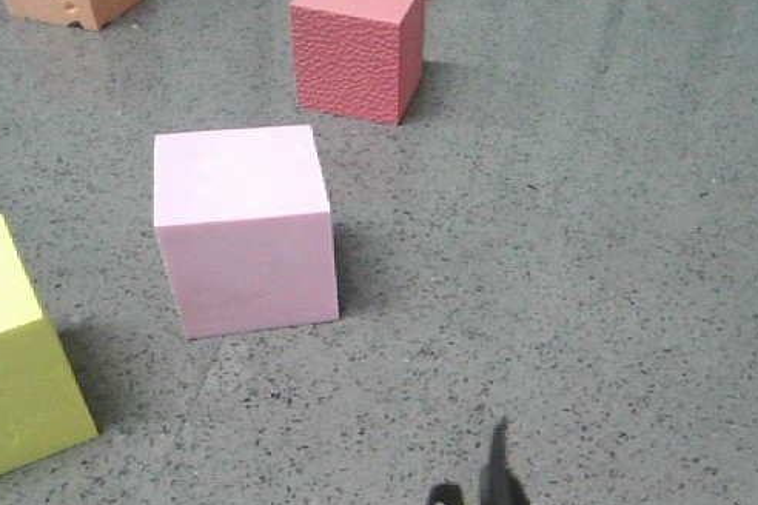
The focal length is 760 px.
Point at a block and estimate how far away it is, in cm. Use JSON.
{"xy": [241, 199], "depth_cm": 28.5}
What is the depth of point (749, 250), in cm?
38.6
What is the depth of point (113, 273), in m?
0.337
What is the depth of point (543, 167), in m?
0.423
